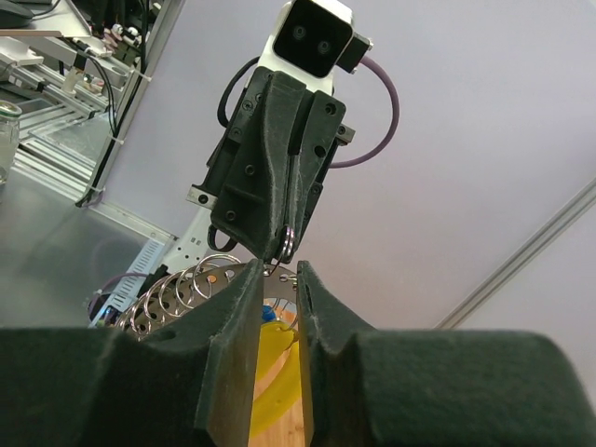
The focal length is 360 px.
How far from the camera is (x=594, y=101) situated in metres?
0.791

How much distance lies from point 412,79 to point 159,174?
608 mm

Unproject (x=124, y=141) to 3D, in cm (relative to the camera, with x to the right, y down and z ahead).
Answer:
(-38.4, -18.0, 80.9)

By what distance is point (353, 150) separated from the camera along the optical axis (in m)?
0.839

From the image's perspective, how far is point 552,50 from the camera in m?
0.744

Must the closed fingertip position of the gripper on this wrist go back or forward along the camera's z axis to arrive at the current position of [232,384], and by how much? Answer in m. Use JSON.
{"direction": "back", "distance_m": 0.068}

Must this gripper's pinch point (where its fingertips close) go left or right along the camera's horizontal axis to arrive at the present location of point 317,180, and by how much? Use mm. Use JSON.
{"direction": "right", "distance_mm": 21}

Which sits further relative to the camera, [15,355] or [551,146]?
[551,146]

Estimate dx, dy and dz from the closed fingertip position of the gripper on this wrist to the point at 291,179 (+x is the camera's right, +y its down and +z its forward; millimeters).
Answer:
(5, -41, 34)

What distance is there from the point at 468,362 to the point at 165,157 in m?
0.879

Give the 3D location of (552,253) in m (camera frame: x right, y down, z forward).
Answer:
(0.653, 0.083, 0.909)

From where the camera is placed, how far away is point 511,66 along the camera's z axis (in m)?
0.758

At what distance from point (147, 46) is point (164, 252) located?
1.479 feet

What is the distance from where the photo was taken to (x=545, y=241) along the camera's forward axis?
93.2 centimetres

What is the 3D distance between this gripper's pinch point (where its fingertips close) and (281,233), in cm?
1.8

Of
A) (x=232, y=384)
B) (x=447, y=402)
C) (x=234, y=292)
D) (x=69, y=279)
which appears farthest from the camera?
(x=69, y=279)

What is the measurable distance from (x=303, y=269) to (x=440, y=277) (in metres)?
0.973

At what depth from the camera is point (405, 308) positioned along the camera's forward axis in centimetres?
105.2

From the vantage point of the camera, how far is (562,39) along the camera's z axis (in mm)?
734

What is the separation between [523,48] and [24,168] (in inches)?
44.18

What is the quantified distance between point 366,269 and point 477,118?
1.508 feet

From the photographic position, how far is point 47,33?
20.37 inches

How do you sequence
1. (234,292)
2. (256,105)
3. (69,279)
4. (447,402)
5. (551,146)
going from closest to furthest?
(447,402) → (234,292) → (256,105) → (69,279) → (551,146)

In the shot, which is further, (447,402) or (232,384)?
(232,384)

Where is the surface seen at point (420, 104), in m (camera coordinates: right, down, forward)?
(0.277, -0.257, 0.796)

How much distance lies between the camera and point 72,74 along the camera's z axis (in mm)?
1196

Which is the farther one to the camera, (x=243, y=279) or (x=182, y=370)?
(x=243, y=279)
